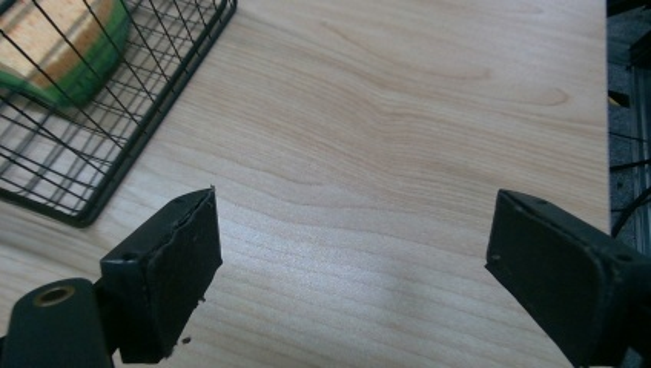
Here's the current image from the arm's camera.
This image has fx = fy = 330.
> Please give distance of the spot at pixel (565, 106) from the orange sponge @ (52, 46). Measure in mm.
Around 245 mm, point to point.
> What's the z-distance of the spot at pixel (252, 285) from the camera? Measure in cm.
Roughly 13.4 cm.
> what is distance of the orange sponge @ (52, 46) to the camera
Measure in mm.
Roughly 141 mm.
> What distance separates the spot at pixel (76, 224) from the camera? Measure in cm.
Estimated at 13.5 cm.
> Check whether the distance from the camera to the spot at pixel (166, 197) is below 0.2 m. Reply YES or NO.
YES
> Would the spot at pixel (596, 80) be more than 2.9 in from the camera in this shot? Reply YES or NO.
YES
